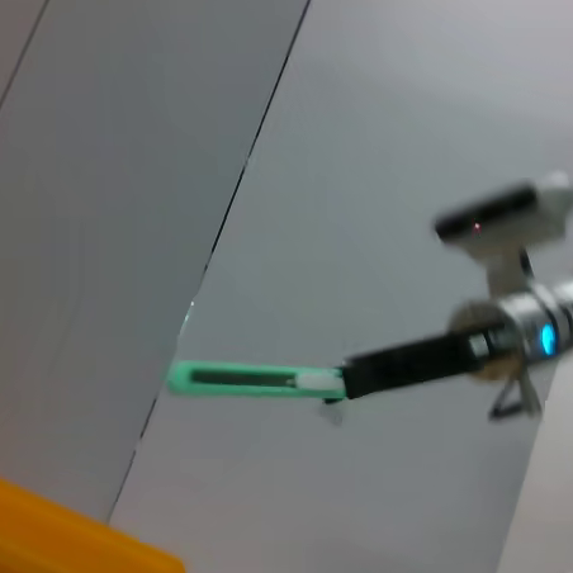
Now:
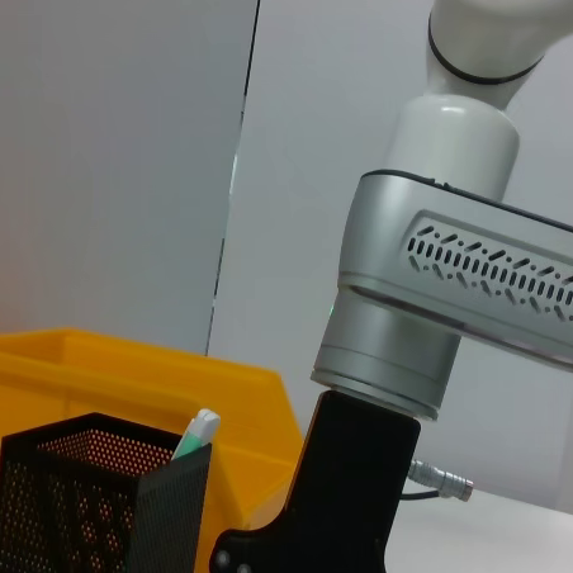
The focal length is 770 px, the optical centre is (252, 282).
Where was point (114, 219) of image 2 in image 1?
[52, 360]
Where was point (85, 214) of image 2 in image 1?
[23, 350]
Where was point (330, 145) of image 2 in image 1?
[281, 326]
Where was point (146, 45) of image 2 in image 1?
[125, 199]
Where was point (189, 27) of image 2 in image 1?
[170, 191]
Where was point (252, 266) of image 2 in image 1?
[180, 431]
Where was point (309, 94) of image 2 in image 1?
[271, 274]
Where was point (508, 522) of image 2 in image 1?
out of view
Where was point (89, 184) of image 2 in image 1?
[35, 321]
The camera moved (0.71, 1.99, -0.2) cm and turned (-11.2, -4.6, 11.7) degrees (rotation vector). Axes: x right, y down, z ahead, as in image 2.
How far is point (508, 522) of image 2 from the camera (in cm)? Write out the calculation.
Same point in image 1: out of view, so can't triangulate
Depth ≈ 67.5 cm
